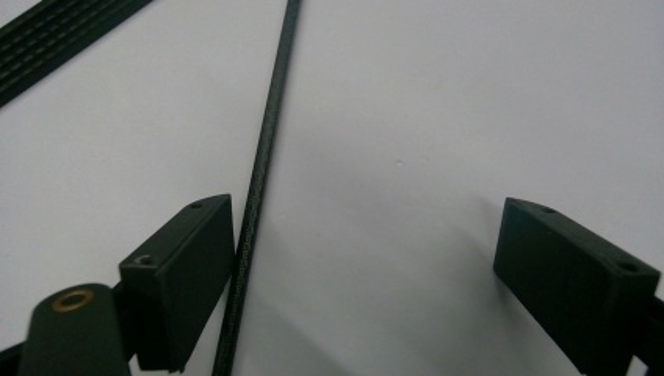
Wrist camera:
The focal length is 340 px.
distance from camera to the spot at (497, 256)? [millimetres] 106 millimetres.
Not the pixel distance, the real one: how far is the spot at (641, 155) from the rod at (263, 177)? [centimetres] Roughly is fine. 14 centimetres.
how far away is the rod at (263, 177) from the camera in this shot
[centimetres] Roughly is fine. 12 centimetres.
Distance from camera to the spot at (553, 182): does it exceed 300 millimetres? Nope.
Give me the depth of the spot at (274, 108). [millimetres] 130 millimetres.
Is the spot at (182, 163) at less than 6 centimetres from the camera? Nope.
